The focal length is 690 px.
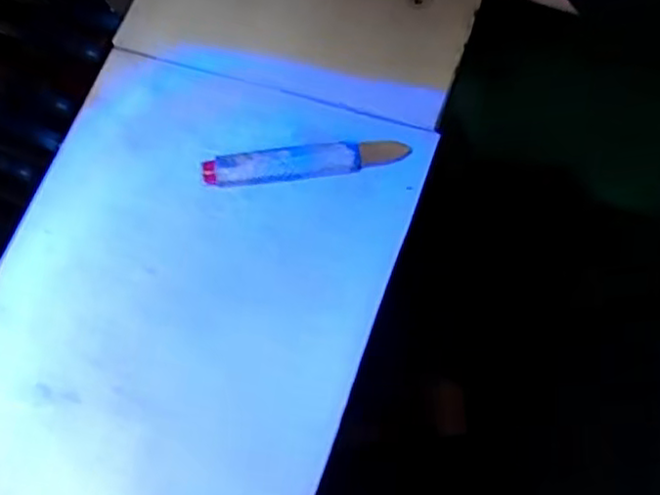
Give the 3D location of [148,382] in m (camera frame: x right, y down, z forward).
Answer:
(-0.135, 0.100, 0.503)

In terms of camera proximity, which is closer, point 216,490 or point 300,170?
point 216,490

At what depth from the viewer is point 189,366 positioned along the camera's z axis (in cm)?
51.0

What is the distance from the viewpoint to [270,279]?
53.9 centimetres

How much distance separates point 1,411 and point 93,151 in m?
0.22

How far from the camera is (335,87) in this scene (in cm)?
58.1

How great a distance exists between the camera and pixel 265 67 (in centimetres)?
58.6

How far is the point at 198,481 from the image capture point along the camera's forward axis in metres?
0.48

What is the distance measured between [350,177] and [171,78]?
0.18 metres

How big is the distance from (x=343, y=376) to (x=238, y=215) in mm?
149

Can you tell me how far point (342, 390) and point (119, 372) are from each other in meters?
0.17

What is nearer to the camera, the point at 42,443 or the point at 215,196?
the point at 42,443

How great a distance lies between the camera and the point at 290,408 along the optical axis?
0.51 meters

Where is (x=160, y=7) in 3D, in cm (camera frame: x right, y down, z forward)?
(-14.9, -21.0, 59.5)

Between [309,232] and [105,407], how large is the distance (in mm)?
202

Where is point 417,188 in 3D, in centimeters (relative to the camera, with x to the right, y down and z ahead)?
(6.8, -4.7, 55.8)

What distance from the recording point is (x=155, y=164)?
0.56 m

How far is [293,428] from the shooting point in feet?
1.64

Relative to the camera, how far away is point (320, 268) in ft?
1.79

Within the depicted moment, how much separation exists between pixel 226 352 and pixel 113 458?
0.357 ft
